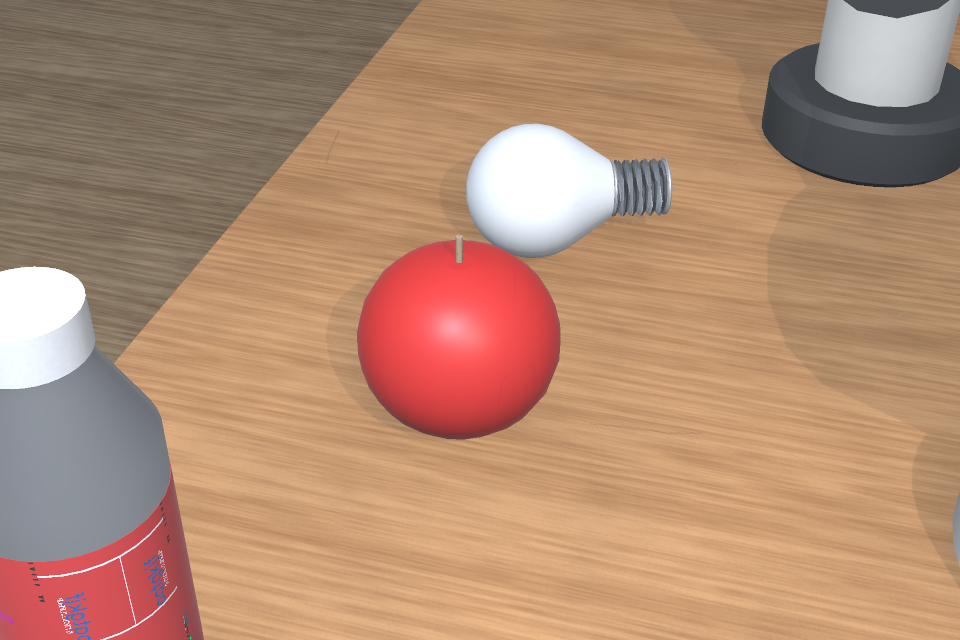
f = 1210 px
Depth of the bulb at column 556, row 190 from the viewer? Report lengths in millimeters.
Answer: 511 millimeters.
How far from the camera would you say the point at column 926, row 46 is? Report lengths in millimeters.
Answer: 581 millimeters.
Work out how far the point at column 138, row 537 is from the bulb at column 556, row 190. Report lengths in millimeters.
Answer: 264 millimeters.
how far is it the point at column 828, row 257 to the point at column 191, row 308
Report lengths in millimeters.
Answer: 285 millimeters.
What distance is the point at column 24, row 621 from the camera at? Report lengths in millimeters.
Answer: 304 millimeters.
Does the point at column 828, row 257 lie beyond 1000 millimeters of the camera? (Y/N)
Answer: N.
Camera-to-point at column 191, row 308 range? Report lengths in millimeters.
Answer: 515 millimeters.
